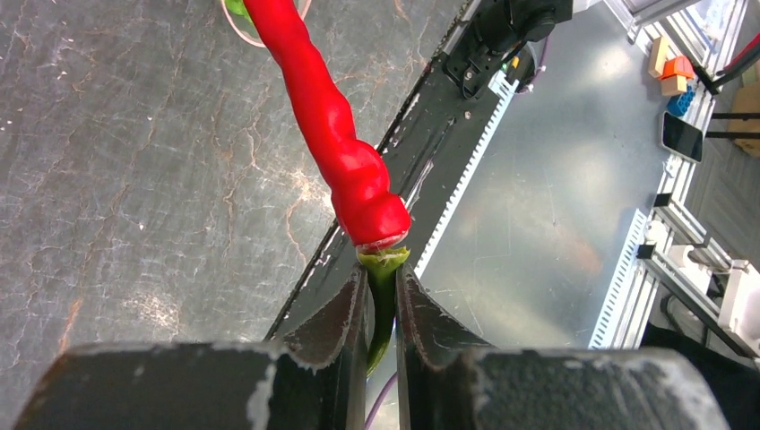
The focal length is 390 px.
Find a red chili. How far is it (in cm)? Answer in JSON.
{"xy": [370, 210], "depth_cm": 12.9}
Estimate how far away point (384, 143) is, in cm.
48.9
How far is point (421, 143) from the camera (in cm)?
50.9
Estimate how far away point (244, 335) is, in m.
0.404
